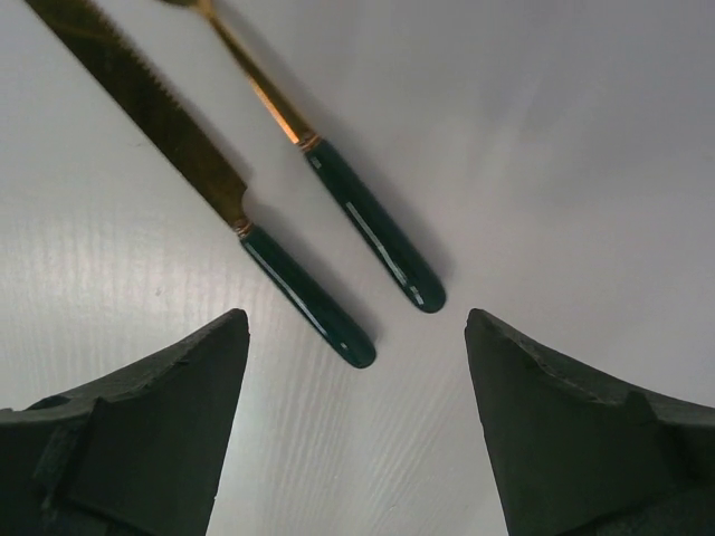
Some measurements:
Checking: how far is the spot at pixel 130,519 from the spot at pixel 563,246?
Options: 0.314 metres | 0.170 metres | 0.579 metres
0.170 metres
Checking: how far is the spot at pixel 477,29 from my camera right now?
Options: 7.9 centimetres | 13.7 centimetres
13.7 centimetres
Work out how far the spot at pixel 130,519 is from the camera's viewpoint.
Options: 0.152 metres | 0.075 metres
0.075 metres
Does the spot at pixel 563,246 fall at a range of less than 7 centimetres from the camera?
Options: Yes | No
No
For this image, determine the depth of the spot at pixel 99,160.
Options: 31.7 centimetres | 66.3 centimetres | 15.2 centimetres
15.2 centimetres
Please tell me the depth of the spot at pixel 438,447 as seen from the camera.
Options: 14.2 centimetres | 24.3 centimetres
24.3 centimetres
